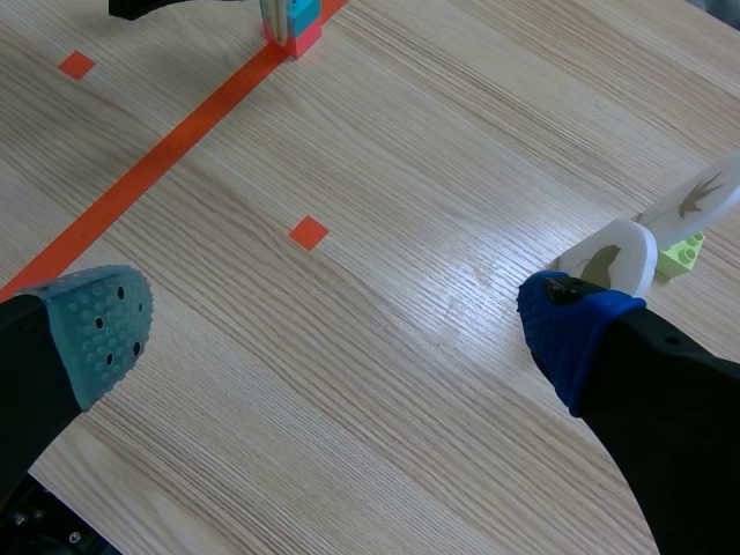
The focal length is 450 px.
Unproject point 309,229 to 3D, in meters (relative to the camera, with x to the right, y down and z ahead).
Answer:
(-0.047, -0.032, 0.313)

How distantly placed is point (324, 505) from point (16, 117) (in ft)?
1.105

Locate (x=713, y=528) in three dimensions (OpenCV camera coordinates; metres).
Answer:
(0.048, 0.036, 0.063)

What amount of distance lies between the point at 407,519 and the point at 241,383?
0.422 feet

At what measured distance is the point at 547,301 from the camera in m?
0.100

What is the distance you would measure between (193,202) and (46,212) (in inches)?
3.73

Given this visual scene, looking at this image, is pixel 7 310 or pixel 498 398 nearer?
pixel 7 310

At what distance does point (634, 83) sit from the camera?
0.384 m

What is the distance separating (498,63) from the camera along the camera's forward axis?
14.76 inches

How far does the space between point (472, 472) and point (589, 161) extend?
25.0 cm

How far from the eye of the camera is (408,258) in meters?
0.315

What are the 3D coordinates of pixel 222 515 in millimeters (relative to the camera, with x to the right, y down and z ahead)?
(-88, 137, 255)

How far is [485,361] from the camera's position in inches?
11.76

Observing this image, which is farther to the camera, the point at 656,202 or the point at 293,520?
the point at 656,202

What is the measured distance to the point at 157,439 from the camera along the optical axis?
10.36 inches

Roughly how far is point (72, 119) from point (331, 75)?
19.1 cm

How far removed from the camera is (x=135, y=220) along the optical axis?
0.301 m

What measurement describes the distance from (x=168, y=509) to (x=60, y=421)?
20.6cm

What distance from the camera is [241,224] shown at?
309 mm

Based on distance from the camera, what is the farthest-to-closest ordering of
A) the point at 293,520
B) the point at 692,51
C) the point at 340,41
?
1. the point at 692,51
2. the point at 340,41
3. the point at 293,520

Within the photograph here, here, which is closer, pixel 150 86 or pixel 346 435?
pixel 346 435

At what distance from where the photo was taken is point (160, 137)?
322 millimetres

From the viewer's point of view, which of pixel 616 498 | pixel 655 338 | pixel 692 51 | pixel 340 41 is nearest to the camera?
pixel 655 338
